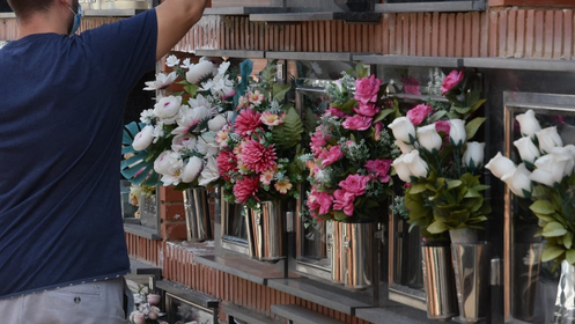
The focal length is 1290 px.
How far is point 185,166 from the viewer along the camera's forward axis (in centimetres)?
532

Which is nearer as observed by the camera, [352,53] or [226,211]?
[352,53]

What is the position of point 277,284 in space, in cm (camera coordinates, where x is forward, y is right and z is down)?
(512, -4, 48)

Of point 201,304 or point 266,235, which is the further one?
point 201,304

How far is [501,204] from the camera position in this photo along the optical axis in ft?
12.6

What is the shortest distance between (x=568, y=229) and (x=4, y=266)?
1567mm

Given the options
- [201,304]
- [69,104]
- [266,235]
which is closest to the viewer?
[69,104]

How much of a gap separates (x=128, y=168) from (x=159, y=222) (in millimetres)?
1067

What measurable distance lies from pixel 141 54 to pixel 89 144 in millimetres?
301

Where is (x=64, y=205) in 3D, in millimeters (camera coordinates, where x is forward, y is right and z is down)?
(3695, -628, 122)

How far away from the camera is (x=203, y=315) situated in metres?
6.22

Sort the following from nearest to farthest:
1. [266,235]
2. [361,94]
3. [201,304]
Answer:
[361,94] < [266,235] < [201,304]

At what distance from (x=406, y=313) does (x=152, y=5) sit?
9.17 ft

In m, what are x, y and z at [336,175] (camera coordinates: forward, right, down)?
(4.38, 0.16, 0.05)

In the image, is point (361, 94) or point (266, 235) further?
point (266, 235)

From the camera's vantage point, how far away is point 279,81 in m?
5.22

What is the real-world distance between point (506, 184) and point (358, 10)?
3.71 feet

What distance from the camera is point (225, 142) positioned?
16.7 ft

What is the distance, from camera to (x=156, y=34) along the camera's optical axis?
378 centimetres

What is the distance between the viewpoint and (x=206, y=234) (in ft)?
19.1

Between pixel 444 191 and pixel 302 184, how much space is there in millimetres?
1267

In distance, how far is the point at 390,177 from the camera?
4345mm

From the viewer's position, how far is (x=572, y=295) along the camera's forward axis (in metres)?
3.51
